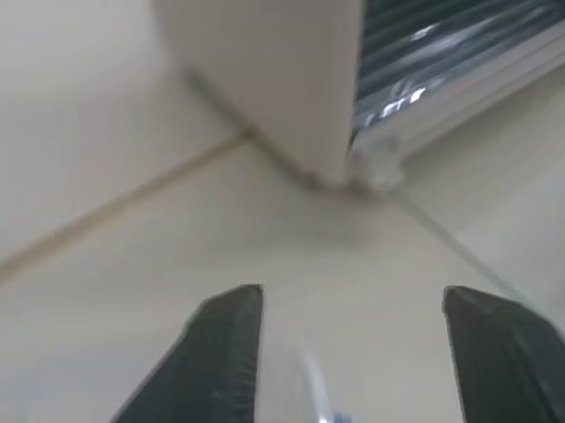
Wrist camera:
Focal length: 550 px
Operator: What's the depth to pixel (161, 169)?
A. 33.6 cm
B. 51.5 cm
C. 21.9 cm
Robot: A
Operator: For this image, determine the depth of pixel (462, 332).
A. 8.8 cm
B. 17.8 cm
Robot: A
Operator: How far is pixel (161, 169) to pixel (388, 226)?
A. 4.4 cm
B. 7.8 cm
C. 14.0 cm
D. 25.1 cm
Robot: C
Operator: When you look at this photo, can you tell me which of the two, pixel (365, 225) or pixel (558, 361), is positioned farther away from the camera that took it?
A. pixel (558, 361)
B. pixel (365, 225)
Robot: B
